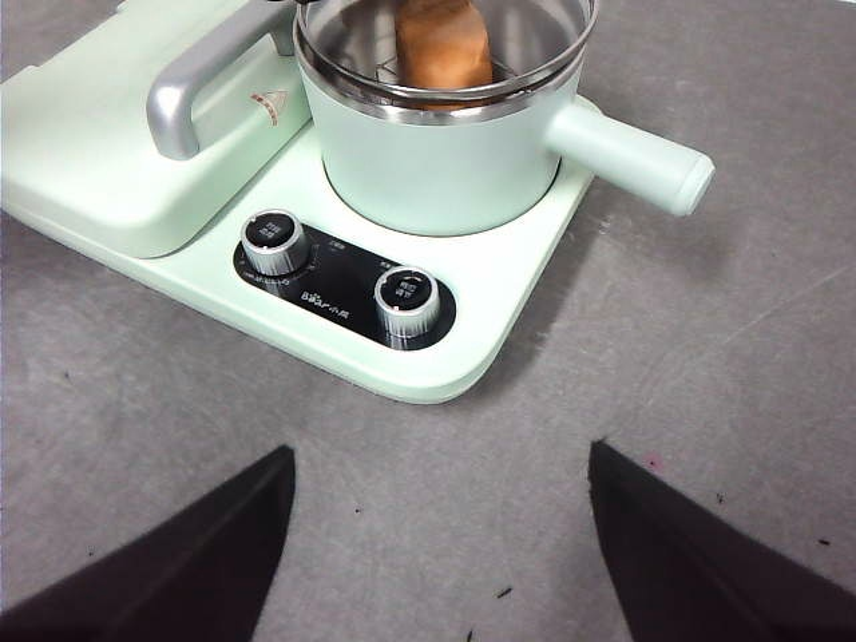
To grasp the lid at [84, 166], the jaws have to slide left.
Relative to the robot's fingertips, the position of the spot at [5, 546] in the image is lower.
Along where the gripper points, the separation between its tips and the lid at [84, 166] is 24.6 cm.
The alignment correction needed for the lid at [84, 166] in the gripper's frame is 20.0 cm left and 2.9 cm up.
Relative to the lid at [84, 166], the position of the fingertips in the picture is lower.
